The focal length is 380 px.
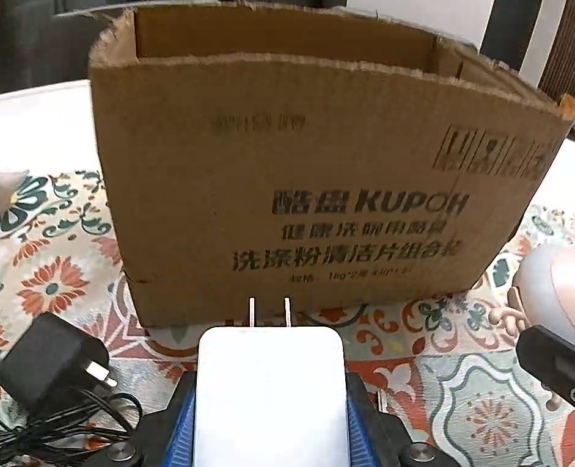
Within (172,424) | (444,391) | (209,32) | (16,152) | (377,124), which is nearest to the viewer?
(172,424)

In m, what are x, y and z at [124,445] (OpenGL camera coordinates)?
(-0.037, -0.047, -0.068)

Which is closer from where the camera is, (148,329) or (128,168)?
(128,168)

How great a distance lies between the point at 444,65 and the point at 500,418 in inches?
9.97

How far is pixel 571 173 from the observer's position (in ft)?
1.670

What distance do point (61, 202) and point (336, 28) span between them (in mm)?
257

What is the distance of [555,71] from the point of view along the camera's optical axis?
2.024 m

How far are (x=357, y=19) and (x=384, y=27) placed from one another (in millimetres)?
23

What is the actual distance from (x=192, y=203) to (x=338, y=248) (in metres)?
0.077

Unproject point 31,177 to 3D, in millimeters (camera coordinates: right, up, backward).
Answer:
(-246, 64, -303)

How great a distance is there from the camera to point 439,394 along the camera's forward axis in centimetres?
19.1

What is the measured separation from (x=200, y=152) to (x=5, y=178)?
0.230 m

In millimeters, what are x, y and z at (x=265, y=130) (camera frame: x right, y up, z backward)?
(-8, 37, -133)

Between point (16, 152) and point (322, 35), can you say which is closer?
point (322, 35)

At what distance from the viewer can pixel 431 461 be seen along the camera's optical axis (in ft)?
0.214

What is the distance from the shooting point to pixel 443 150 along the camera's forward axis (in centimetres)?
15.5

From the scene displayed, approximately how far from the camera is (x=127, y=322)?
0.202 m

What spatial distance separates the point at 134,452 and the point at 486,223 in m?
0.207

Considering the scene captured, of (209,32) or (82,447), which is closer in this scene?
(82,447)

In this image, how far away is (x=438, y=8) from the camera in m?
1.176

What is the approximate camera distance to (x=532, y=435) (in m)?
0.172

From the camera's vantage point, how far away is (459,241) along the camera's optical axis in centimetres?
20.5

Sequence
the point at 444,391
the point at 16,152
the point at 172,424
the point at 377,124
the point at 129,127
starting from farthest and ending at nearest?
the point at 16,152 → the point at 444,391 → the point at 377,124 → the point at 129,127 → the point at 172,424
